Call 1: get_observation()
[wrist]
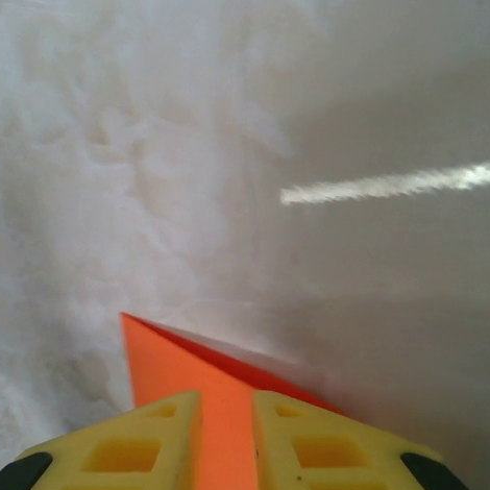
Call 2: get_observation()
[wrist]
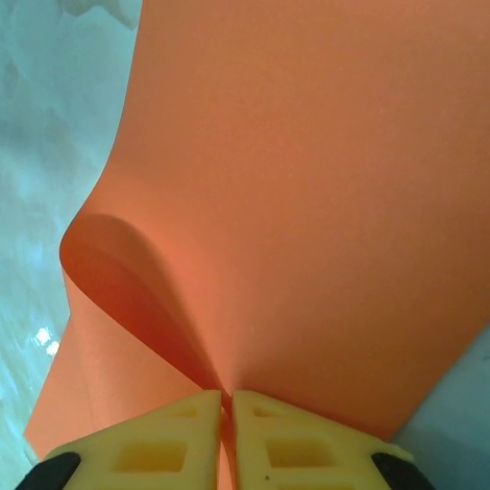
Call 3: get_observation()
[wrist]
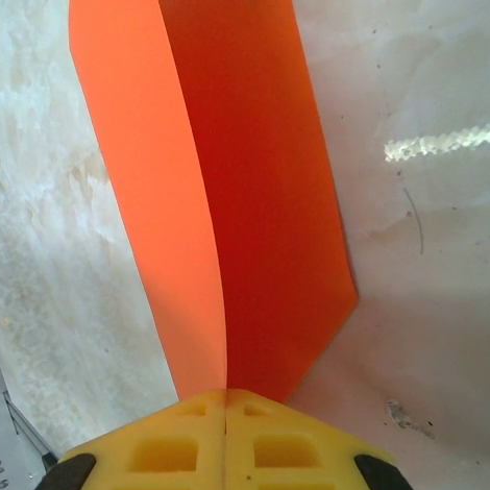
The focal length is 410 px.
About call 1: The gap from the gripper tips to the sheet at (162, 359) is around 50 millimetres.
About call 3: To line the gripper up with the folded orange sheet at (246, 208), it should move 4 millimetres right and 45 millimetres up.
